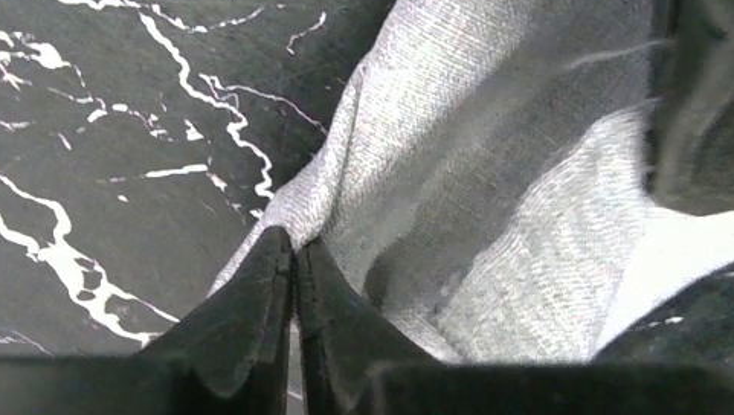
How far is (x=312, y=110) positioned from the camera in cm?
16.8

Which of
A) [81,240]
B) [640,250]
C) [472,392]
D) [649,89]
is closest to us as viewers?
[472,392]

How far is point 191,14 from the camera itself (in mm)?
157

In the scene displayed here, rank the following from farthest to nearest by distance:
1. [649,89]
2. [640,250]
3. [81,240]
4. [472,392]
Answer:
1. [81,240]
2. [640,250]
3. [649,89]
4. [472,392]

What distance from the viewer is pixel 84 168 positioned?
176 mm

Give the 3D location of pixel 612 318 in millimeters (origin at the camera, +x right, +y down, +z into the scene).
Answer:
(57, 26, 163)

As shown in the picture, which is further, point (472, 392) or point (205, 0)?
point (205, 0)

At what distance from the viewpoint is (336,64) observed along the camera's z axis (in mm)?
163

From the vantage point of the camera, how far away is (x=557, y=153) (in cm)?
14.2

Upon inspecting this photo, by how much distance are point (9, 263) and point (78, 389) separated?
183 millimetres

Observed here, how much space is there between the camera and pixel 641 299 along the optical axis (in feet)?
0.539

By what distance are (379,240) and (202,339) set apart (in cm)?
7.5

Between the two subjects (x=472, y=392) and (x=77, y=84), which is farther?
(x=77, y=84)

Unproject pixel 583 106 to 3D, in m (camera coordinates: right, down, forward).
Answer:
(0.044, -0.021, 0.138)

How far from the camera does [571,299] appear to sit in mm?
159

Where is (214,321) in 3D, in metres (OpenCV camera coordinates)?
(-0.022, 0.016, 0.092)

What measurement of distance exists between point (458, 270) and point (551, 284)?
2.1cm

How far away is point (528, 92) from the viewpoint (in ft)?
0.465

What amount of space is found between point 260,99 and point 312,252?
0.057 m

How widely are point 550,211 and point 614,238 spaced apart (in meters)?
0.017

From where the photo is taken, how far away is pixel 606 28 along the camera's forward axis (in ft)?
0.439

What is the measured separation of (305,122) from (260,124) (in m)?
0.012

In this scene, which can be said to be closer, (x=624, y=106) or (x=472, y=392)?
(x=472, y=392)
